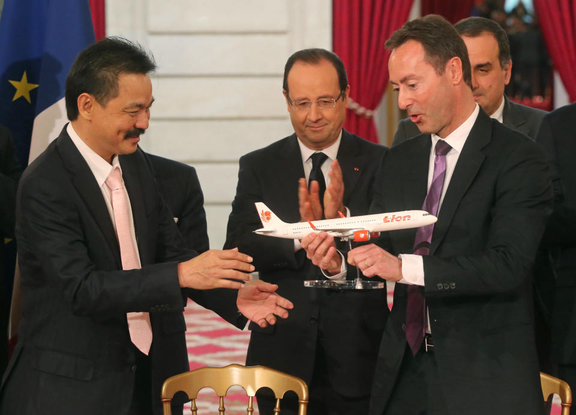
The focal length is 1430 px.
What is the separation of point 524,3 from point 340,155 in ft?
56.3

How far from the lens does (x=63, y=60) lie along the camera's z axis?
24.7 ft

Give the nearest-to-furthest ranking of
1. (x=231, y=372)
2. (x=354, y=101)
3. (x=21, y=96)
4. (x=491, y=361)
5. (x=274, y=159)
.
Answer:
(x=491, y=361) < (x=231, y=372) < (x=274, y=159) < (x=21, y=96) < (x=354, y=101)

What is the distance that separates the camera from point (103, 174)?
4.79 meters

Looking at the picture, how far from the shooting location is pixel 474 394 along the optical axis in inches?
170

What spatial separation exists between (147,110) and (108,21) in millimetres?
11085

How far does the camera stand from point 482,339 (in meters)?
4.33

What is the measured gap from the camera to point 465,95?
468cm

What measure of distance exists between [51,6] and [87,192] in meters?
3.17

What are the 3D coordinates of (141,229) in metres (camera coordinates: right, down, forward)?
(-0.51, 0.08, 4.94)

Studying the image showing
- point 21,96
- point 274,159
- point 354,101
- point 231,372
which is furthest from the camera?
point 354,101

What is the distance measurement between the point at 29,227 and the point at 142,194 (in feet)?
2.37

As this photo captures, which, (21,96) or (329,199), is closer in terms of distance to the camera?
(329,199)

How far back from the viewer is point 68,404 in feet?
14.4

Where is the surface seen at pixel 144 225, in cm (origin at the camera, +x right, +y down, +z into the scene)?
(-50, 6, 498)

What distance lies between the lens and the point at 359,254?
165 inches

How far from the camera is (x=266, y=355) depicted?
5.75 metres

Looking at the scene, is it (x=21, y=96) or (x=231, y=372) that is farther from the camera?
(x=21, y=96)

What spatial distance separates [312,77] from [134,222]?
4.23 ft

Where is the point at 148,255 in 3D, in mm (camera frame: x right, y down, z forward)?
(-488, 169, 4992)

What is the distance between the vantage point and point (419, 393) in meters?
4.64

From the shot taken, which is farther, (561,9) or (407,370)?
(561,9)

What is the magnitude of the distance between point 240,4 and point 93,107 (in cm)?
1137
